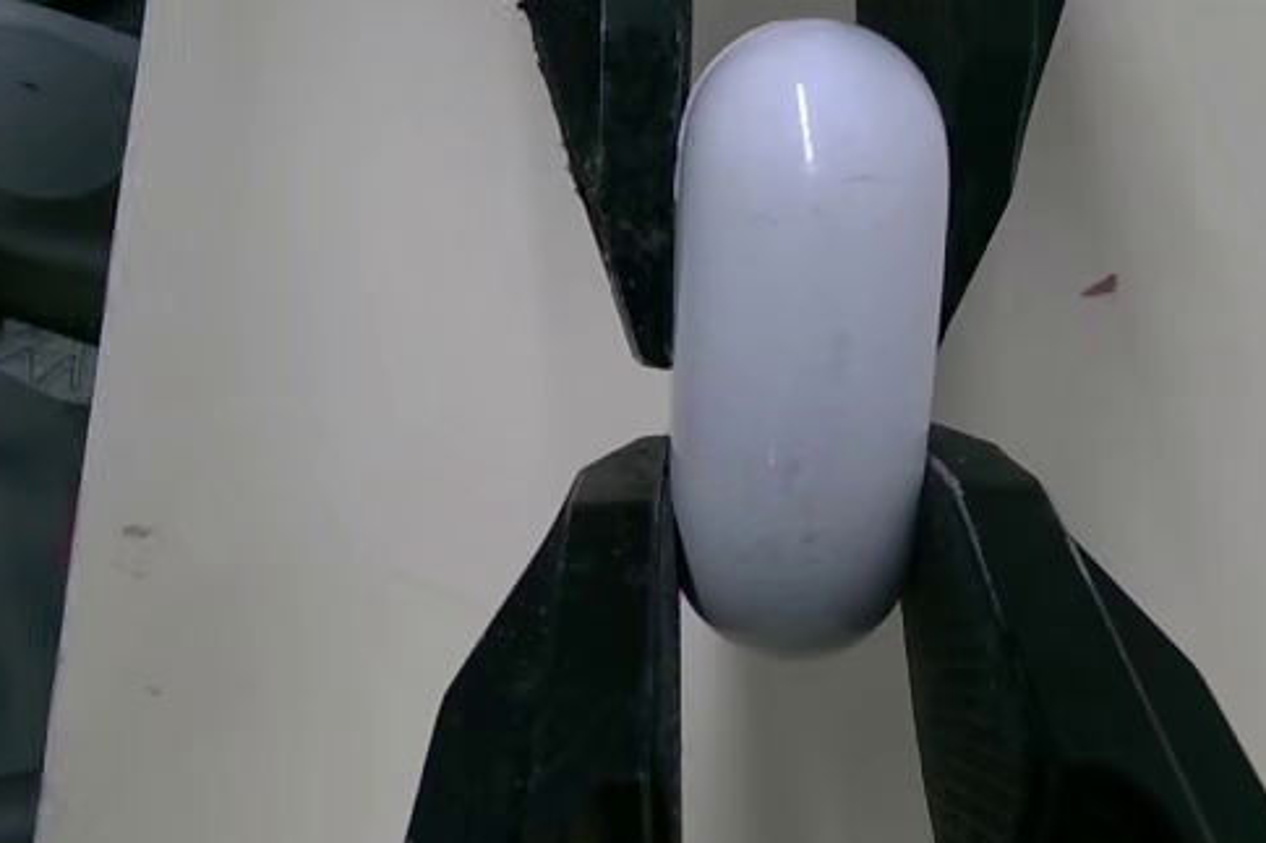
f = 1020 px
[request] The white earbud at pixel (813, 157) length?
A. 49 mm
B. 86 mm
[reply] A. 49 mm
